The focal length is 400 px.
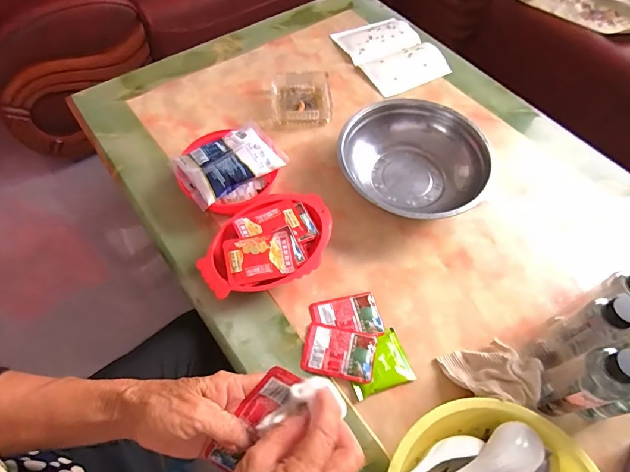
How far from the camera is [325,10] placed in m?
1.038

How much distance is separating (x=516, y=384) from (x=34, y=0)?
4.518 feet

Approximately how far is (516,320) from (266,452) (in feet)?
1.536

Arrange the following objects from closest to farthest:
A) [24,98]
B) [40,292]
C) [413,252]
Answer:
[413,252]
[24,98]
[40,292]

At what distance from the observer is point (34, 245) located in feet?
4.599

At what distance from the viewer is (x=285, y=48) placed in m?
0.946

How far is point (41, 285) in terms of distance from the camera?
1.403 metres

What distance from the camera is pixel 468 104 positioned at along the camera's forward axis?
0.869 meters

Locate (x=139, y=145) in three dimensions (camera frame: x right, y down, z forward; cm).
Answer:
(-33.9, -17.5, 76.9)

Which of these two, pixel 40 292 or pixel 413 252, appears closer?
pixel 413 252

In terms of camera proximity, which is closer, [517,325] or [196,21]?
[517,325]

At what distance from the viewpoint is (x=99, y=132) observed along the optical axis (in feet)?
2.628

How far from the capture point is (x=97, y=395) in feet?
1.044

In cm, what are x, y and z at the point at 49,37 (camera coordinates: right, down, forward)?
(-76.1, -56.9, 113.8)

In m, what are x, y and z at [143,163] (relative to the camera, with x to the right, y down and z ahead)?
(-0.321, -0.136, 0.745)

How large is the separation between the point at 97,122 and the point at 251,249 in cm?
48.1

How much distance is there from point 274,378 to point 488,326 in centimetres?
40.3

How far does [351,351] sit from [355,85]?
59.9 centimetres

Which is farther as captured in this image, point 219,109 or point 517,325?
point 219,109

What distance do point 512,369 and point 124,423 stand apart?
0.451 meters

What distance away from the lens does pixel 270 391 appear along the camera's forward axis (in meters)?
0.332

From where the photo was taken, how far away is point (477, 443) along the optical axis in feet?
1.570

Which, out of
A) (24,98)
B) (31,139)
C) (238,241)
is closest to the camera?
(238,241)
